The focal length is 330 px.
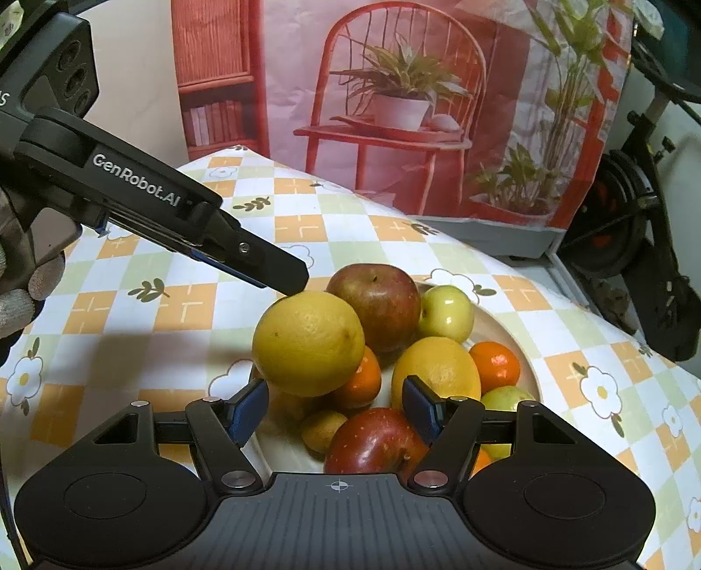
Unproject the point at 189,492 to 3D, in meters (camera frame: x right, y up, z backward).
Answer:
(-0.028, -0.035, -0.050)

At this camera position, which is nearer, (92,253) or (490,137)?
(92,253)

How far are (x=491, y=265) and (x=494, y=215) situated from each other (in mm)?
715

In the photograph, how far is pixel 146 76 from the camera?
2.435 ft

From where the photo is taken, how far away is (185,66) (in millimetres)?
534

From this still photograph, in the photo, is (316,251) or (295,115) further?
(295,115)

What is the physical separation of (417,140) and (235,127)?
0.45 meters

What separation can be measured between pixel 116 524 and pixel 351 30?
0.81 meters

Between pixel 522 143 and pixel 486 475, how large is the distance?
0.98 metres

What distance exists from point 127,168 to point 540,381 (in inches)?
11.75

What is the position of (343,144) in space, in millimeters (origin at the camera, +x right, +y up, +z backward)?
(20, 403, -743)

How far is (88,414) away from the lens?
0.19 m

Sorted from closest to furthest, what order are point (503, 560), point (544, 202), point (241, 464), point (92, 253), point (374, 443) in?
point (503, 560)
point (241, 464)
point (374, 443)
point (92, 253)
point (544, 202)

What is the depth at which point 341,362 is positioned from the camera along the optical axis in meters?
0.16

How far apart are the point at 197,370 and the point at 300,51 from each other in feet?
2.26

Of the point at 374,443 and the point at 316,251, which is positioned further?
the point at 316,251

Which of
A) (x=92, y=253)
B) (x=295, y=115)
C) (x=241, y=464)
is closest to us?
(x=241, y=464)

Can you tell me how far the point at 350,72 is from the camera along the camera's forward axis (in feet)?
1.97

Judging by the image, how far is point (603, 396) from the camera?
21.4cm

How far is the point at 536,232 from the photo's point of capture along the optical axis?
98.1 cm

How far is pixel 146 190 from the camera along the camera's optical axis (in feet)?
0.29

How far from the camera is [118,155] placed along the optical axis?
8.0cm

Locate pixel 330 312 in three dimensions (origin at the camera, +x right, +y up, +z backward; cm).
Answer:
(-0.2, -0.3, -15.6)
